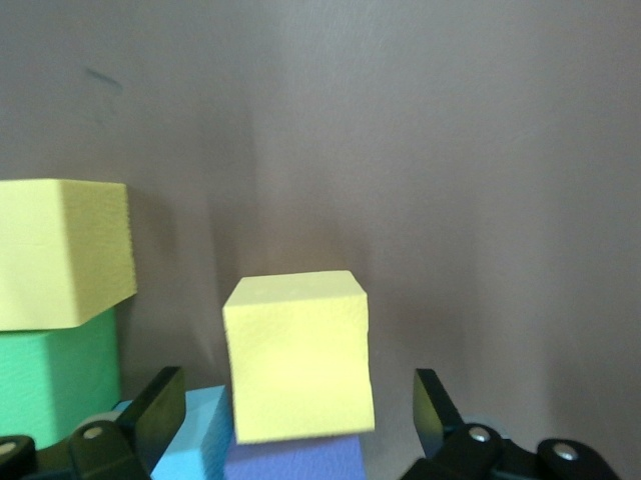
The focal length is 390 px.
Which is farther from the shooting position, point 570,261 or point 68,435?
point 570,261

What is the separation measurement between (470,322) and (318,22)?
0.189 m

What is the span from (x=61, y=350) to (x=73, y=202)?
0.063 m

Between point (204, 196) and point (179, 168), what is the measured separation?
2.0 centimetres

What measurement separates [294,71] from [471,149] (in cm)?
10.7

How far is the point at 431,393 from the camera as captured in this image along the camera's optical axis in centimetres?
13.0

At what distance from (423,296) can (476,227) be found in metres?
0.050

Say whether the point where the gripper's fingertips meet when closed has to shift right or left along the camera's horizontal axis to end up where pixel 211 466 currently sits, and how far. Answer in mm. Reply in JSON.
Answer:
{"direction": "left", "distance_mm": 41}

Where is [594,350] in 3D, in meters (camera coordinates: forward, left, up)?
(0.238, -0.167, -0.066)

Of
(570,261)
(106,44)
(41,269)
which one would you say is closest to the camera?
(41,269)

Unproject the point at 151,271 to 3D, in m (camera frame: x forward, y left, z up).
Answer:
(0.214, 0.095, -0.015)

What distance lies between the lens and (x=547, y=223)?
0.744 ft

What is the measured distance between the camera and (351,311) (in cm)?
15.6

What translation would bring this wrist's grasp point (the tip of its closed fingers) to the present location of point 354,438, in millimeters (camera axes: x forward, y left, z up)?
(14, -24, -28)

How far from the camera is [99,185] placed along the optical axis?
0.597ft

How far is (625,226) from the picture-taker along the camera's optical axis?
0.756ft

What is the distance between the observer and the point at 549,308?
0.233 meters

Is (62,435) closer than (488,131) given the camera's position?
Yes

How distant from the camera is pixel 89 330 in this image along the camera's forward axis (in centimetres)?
18.8

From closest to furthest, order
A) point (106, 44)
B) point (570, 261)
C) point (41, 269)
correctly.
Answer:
point (41, 269) → point (106, 44) → point (570, 261)

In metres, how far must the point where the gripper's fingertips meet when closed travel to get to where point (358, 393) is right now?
0.025

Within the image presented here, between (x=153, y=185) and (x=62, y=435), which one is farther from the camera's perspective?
(x=153, y=185)

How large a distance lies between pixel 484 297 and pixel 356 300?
110mm

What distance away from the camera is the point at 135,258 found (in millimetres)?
212

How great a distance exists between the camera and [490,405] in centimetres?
23.7

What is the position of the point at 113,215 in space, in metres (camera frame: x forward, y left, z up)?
(0.194, 0.105, 0.014)

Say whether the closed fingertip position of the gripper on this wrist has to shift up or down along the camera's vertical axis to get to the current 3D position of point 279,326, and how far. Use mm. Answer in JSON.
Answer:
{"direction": "up", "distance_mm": 29}
